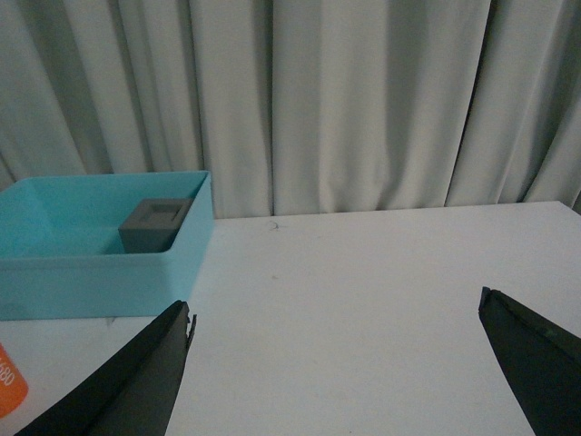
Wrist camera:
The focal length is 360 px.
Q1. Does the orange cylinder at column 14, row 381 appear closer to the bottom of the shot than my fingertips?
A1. Yes

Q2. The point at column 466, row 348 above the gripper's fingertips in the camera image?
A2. No

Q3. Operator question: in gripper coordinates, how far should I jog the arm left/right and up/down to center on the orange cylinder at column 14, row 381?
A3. 281 millimeters left, 244 millimeters down

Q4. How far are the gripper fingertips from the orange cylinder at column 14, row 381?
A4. About 401 millimeters

